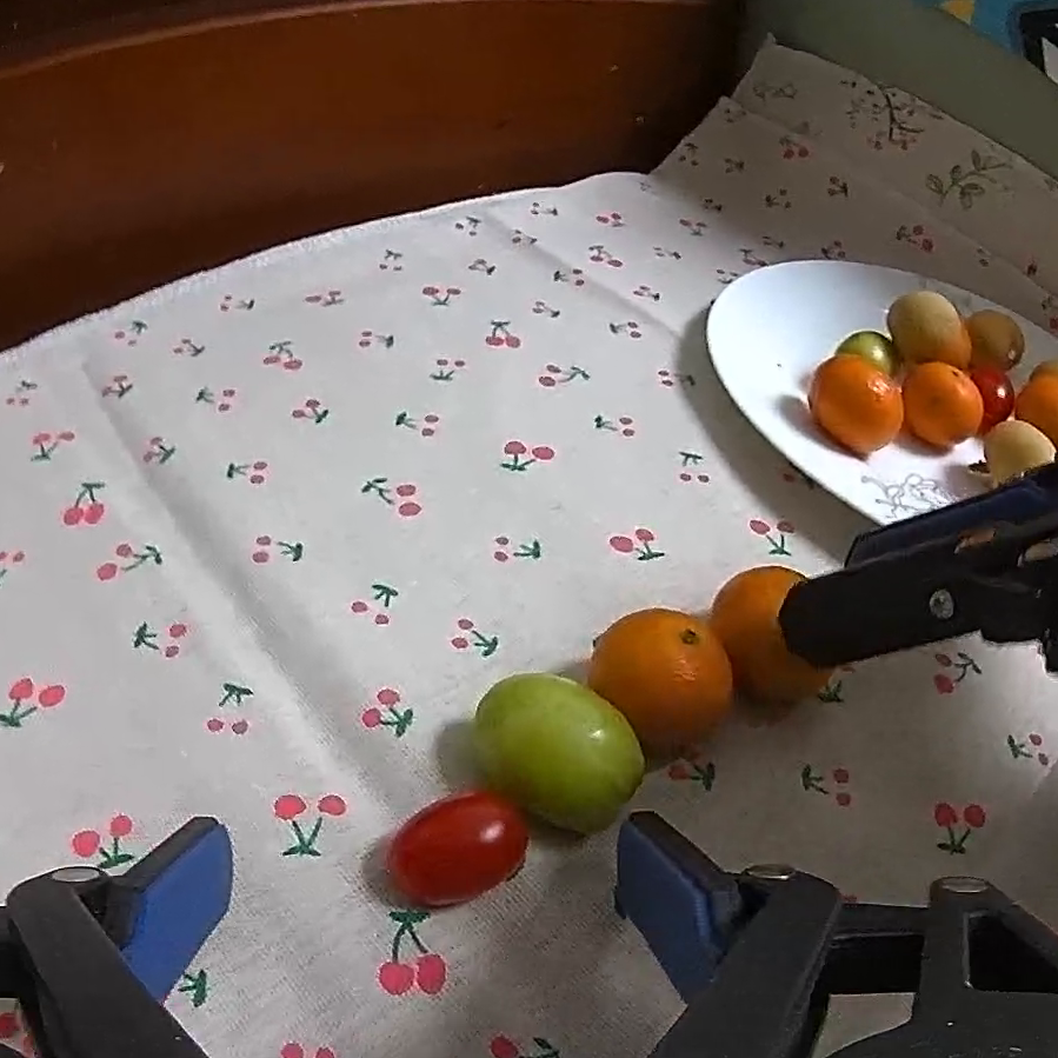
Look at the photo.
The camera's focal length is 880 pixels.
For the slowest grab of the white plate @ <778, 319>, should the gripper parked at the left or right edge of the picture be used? left
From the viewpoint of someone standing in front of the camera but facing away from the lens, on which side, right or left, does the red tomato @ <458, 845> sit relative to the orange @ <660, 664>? left
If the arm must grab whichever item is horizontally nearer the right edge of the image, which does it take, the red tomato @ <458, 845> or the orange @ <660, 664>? the orange
